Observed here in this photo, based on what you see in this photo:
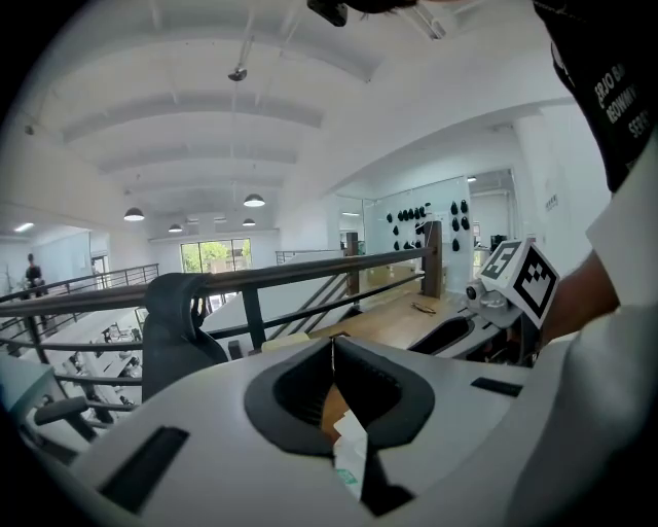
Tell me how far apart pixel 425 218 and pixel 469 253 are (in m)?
1.221

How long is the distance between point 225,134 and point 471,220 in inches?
206.78

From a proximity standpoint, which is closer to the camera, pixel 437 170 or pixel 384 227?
pixel 437 170

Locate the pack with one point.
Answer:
(351, 453)

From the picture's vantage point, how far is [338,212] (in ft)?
11.691

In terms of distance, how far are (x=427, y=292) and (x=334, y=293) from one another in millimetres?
1389

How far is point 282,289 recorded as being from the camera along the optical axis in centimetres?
205.4

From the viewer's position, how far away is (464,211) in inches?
94.09

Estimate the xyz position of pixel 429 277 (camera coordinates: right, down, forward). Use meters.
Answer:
(0.996, 0.150, 1.418)

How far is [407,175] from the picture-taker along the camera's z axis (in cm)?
285.6

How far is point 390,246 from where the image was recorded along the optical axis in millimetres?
4055

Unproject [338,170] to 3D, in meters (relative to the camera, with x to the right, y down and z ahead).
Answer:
(0.129, -1.574, 2.408)

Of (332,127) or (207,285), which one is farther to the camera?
(332,127)

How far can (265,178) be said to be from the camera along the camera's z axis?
4.420 meters

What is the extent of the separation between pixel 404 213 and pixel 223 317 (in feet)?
13.686

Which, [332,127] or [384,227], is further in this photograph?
[384,227]

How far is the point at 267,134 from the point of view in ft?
8.882

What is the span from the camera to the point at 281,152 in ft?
11.478
